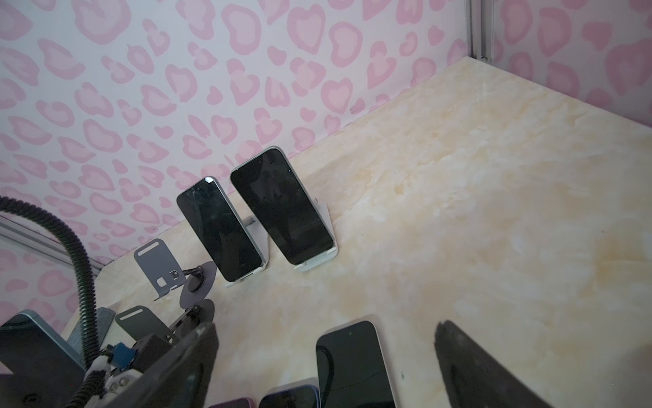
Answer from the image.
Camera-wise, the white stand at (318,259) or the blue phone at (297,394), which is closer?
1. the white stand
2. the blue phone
2
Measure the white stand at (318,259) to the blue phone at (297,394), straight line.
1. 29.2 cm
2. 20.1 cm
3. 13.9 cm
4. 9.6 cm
3
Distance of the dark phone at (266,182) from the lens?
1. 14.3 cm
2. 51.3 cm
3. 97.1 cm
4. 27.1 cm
4
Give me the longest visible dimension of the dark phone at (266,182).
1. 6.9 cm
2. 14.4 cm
2
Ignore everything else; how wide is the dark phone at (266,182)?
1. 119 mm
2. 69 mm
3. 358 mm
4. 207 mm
2
